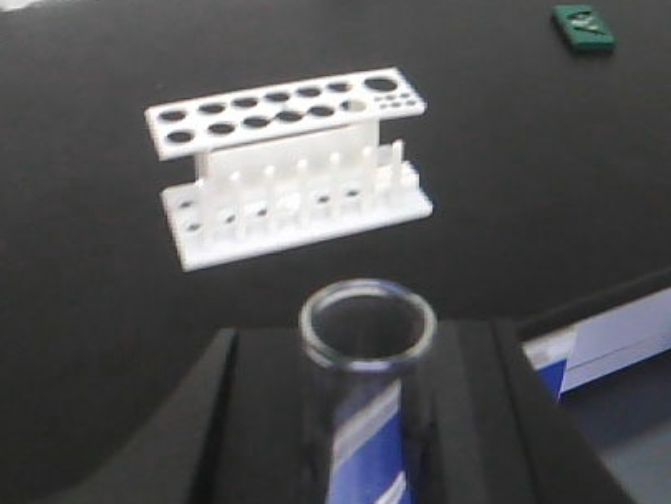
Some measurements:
The surface at <246, 148> sits 64.1 centimetres from the camera.
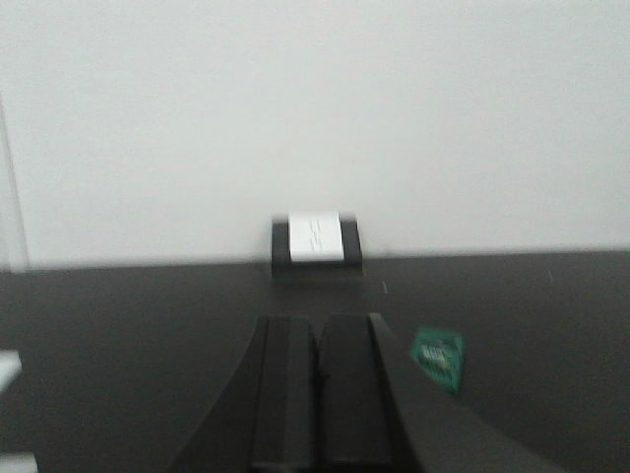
The surface at <326, 380> sits 9.3 centimetres from the camera.
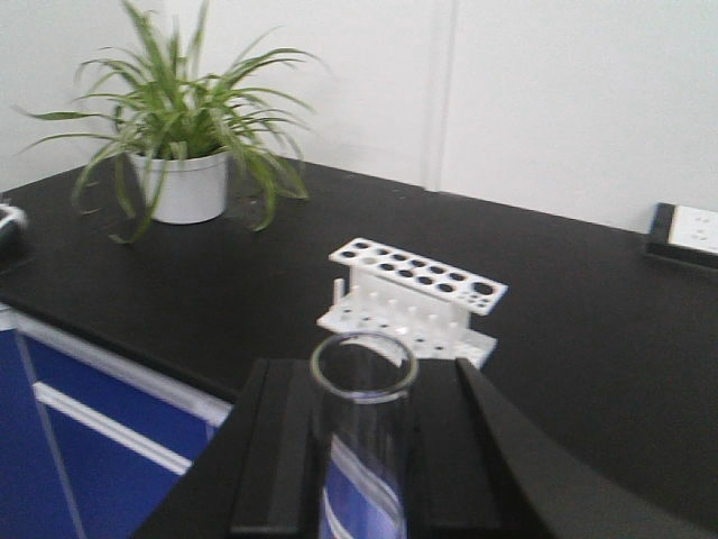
The surface at <401, 61> sits 114.6 centimetres from the camera.
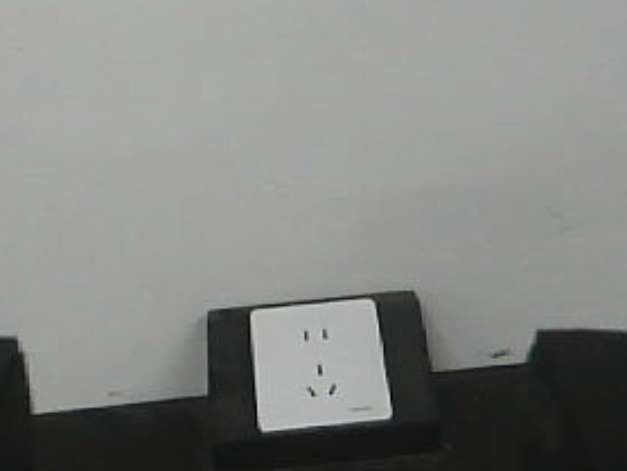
The surface at <596, 50> sits 71.7 centimetres from the camera.
